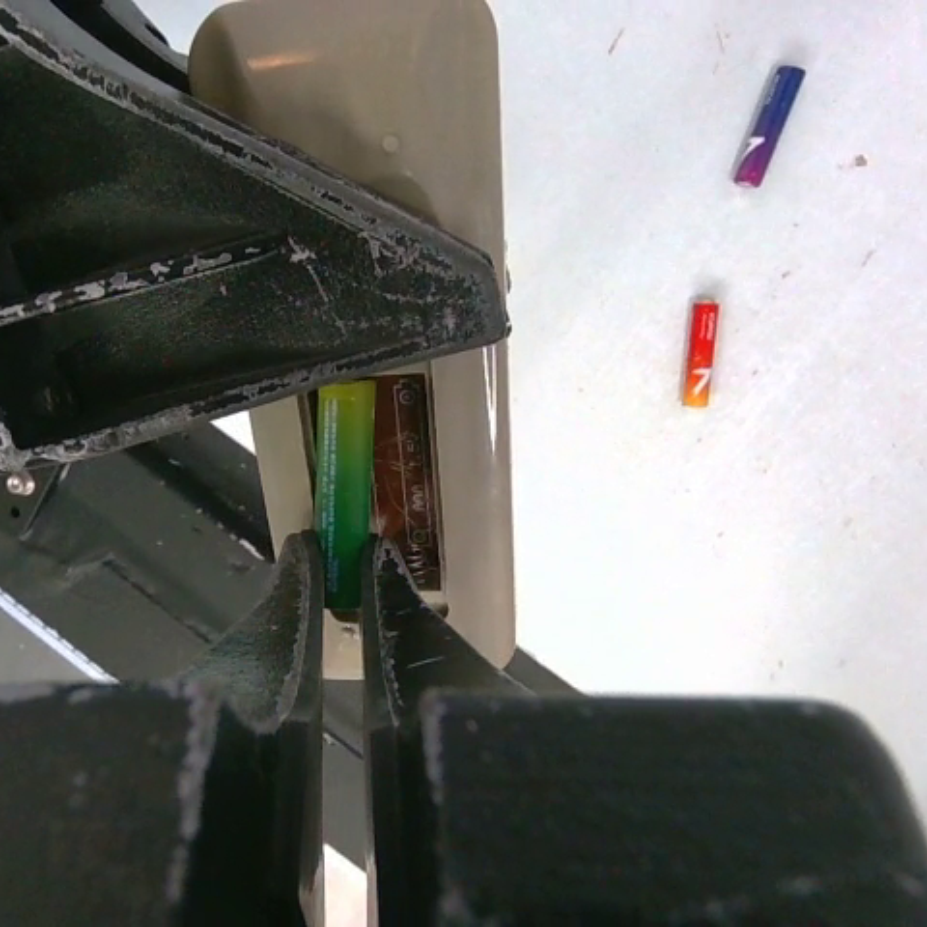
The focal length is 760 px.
Suppose the green battery @ <346, 404> stays put and the red battery @ <702, 346> gets nudged toward it. Seen from the camera, does the red battery @ <702, 346> slide left or right?
A: left B: right
A
If the image were rotated 180 degrees, which side of the green battery @ <346, 404> would the red battery @ <702, 346> be on, right or left?
A: right B: left
B
Assuming identical actual sizes, which would cover fewer pixels: the green battery @ <346, 404> or the red battery @ <702, 346>?
A: the green battery B: the red battery
B
To get the green battery @ <346, 404> sharp after focusing on the red battery @ <702, 346>, would the focus have to move closer in?
A: yes B: no
A
